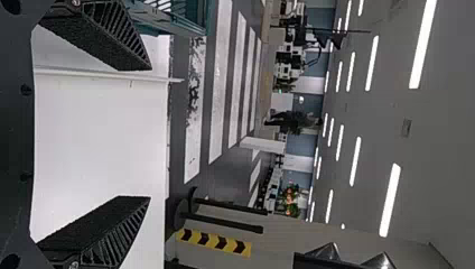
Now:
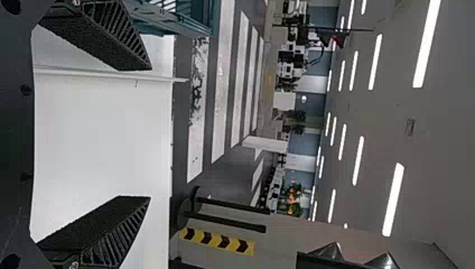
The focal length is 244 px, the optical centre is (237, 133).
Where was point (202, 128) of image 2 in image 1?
[199, 128]
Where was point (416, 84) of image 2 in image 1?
[412, 85]
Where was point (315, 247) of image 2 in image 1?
[312, 247]
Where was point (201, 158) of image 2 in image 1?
[198, 159]
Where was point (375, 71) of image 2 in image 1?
[372, 72]
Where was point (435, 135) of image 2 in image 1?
[431, 135]
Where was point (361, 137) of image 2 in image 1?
[358, 138]
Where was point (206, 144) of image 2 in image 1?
[204, 144]
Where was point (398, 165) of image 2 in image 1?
[394, 166]
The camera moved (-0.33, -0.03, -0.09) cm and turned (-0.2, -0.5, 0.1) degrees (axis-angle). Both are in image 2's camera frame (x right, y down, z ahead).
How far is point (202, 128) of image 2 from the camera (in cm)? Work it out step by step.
In image 1: (199, 128)
Lens distortion: small
With the camera's turn undone = (199, 128) rotated by (0.2, 0.5, -0.1) degrees = (201, 127)
Disparity in x = 201 - 202 = -1 px, too small to triangulate
Estimated depth ≈ 283.4 cm
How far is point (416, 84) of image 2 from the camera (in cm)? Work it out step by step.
In image 1: (412, 85)
Lens distortion: small
With the camera's turn undone = (412, 85) rotated by (0.2, 0.5, -0.1) degrees = (415, 83)
Disparity in x = 415 - 416 = -1 px, too small to triangulate
Estimated depth ≈ 350.9 cm
